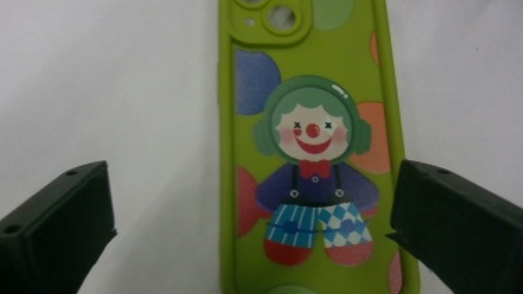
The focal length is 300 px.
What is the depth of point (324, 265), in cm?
11.6
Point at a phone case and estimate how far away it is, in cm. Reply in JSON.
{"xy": [313, 262], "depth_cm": 11.6}
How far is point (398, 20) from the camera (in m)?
0.150
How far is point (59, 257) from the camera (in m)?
0.064
